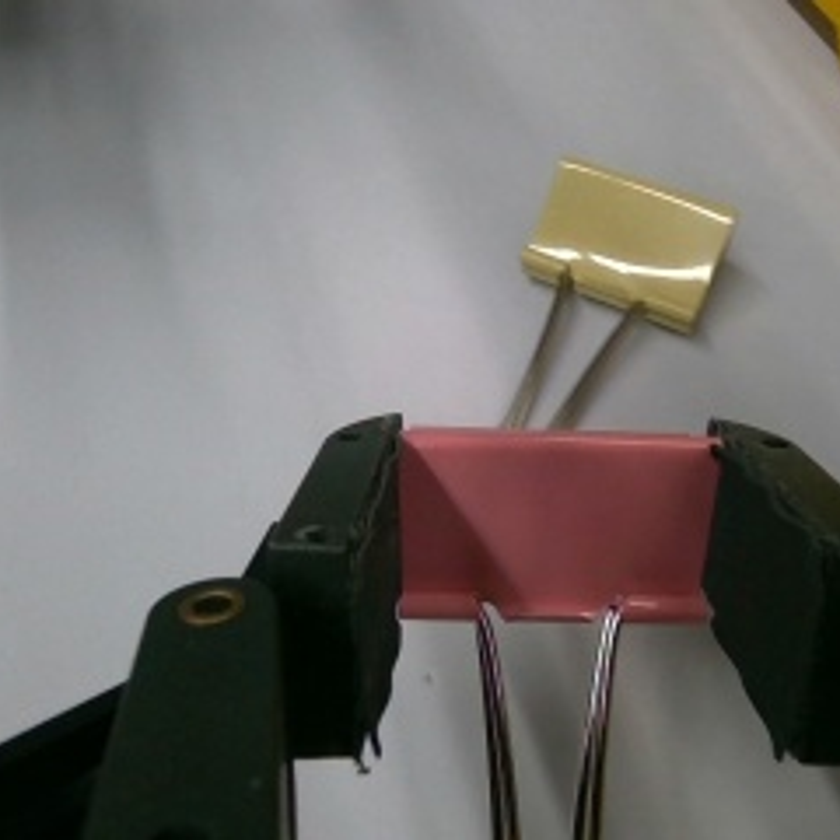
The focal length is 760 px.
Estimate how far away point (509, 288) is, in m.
0.183
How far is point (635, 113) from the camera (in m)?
0.206
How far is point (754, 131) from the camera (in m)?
0.201
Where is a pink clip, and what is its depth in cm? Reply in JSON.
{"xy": [554, 516], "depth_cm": 8.5}
